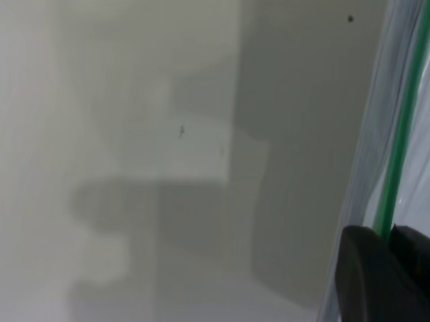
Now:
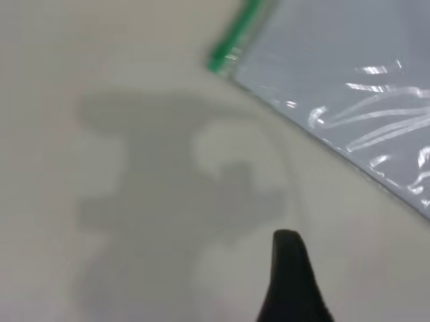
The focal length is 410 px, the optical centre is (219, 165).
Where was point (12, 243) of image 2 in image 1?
out of view
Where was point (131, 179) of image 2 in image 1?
out of view
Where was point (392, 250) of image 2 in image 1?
out of view
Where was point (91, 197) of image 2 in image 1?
out of view
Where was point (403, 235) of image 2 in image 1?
out of view
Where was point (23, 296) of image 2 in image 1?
out of view
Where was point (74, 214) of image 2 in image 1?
out of view
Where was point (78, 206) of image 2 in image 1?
out of view
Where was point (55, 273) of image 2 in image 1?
out of view
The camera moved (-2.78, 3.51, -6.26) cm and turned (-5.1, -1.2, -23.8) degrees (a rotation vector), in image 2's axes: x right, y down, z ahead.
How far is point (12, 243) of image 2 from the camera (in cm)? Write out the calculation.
Same point in image 1: out of view, so can't triangulate
Estimated depth ≈ 32.4 cm
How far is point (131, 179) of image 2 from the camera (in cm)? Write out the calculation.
Same point in image 1: out of view, so can't triangulate
Estimated depth ≈ 32.9 cm
